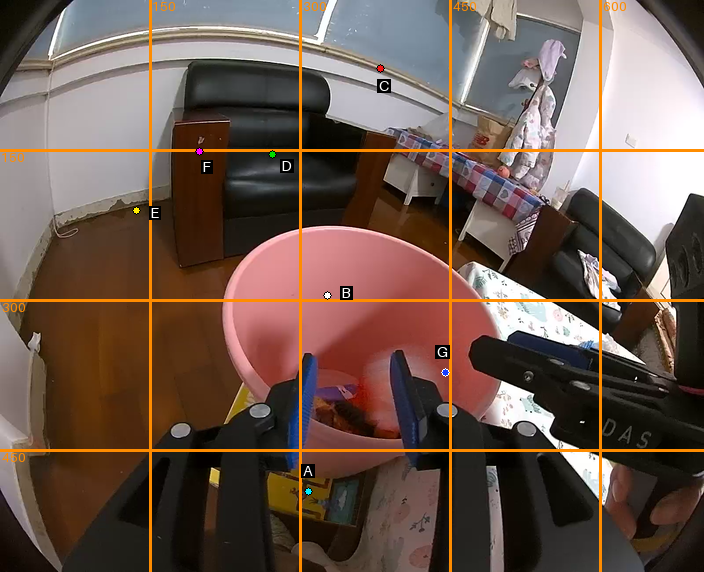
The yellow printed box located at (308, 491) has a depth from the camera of 27 centimeters.
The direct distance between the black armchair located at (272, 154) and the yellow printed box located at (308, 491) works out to 119 centimeters.
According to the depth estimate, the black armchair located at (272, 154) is 105 centimeters from the camera.
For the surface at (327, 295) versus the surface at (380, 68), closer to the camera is the surface at (327, 295).
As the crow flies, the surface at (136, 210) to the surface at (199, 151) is 86 centimeters.
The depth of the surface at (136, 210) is 109 centimeters.
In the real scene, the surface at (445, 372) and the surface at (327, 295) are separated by 16 centimeters, point to point.
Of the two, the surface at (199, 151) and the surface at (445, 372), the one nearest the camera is the surface at (445, 372).
